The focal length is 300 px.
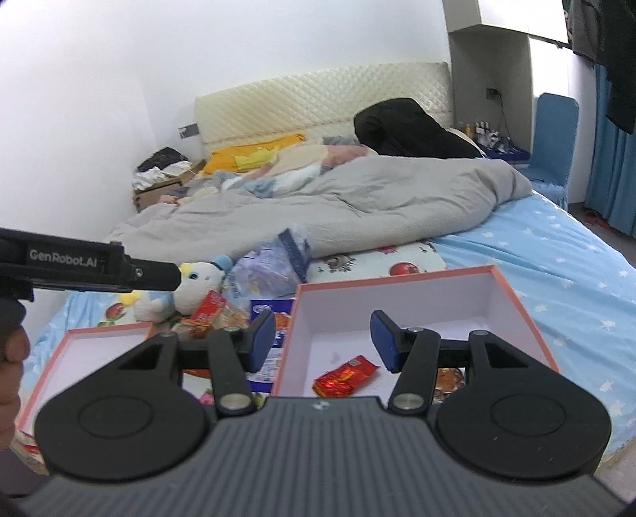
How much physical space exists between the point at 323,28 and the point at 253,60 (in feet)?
1.76

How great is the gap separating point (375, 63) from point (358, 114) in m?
0.74

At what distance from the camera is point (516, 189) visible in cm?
82.8

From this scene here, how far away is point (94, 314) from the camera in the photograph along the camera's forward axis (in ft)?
2.12

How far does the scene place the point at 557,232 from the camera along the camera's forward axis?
26.38 inches

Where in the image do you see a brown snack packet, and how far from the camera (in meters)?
[449,378], 0.356 meters

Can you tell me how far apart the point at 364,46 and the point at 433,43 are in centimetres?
50.8

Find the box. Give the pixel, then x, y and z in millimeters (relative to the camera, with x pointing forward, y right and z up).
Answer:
(398,278), at (465, 122, -54)

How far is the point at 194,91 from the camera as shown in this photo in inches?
72.25

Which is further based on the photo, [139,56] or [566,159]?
[139,56]

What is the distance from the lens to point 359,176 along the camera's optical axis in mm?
929

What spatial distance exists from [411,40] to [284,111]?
1044mm

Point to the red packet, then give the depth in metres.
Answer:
[344, 376], 0.430 metres

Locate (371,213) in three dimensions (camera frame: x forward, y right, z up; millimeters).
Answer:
(819, 138, 90)

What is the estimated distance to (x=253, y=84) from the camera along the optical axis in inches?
69.10

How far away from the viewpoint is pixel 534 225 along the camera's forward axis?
0.72m

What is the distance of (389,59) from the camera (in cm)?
171.6

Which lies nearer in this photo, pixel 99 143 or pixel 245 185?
pixel 245 185

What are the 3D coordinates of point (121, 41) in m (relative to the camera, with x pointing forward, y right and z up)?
(1.425, -1.527, 1.549)

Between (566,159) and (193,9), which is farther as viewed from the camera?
(193,9)
